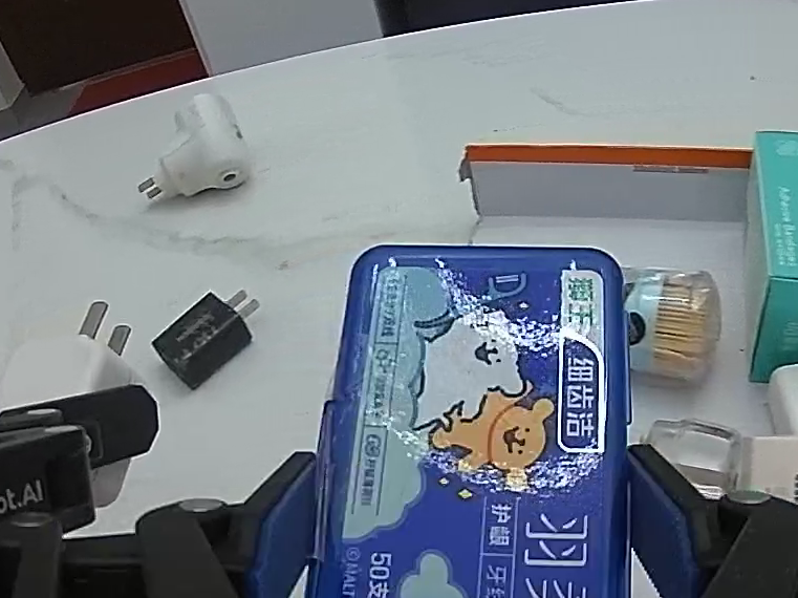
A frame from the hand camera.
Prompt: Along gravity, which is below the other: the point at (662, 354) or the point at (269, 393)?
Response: the point at (269, 393)

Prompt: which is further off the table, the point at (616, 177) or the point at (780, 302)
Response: the point at (780, 302)

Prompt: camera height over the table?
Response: ~30 centimeters

